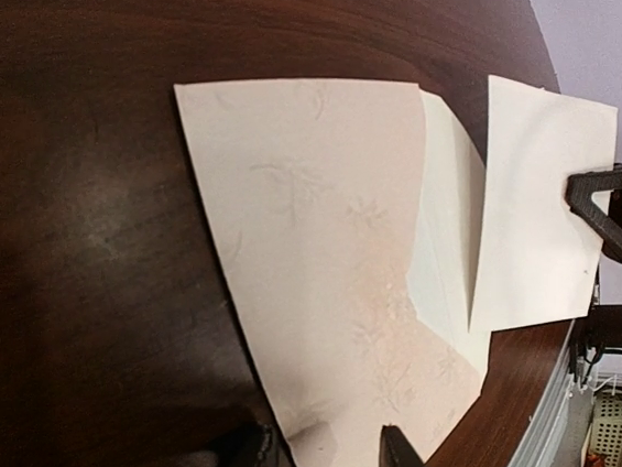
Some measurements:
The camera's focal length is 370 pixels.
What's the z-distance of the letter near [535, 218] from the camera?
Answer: 17.1 centimeters
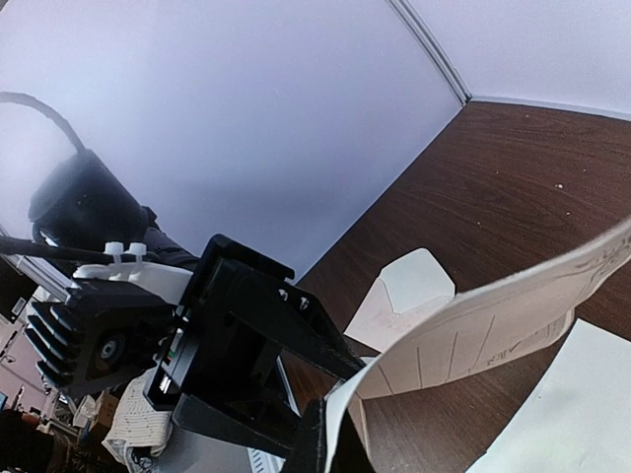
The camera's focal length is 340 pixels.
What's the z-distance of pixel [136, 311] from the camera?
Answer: 10.6 centimeters
